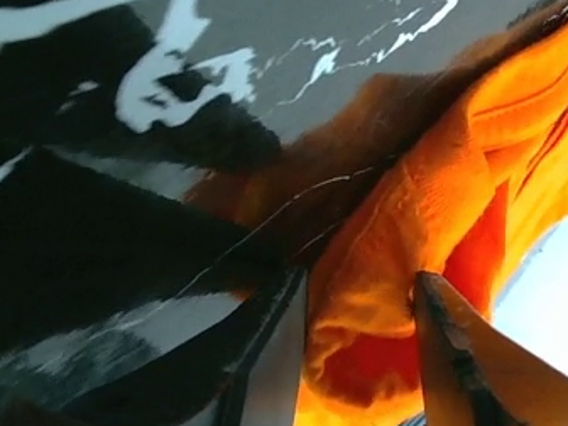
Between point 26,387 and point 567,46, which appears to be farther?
point 567,46

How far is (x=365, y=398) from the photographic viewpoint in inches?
5.77

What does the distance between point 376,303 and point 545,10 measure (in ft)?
0.29

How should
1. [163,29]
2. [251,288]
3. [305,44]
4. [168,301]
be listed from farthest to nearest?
[251,288] > [168,301] > [305,44] > [163,29]

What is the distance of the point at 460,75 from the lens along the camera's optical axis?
148 millimetres

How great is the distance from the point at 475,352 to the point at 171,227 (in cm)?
4.8

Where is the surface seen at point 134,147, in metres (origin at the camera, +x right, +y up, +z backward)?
(-0.018, 0.008, -0.082)

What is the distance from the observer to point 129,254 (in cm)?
9.7

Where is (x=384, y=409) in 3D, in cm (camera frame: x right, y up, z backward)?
(2.3, -4.4, -14.8)

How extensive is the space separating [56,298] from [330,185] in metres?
0.06

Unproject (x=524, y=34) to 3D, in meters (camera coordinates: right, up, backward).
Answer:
(0.062, 0.046, -0.163)

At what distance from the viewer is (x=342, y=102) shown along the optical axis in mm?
113

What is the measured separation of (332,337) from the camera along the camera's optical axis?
15.1 centimetres

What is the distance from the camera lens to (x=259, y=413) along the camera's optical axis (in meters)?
0.11

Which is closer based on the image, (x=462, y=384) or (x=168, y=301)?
(x=462, y=384)

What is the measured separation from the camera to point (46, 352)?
0.10 m

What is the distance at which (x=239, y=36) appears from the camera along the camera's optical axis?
0.266ft

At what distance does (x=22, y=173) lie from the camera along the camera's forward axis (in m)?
0.07

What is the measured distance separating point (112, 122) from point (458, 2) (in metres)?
0.07

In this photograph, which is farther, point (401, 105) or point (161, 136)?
point (401, 105)

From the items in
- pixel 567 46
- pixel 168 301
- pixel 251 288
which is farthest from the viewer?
pixel 567 46

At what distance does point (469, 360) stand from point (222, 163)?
4.6cm
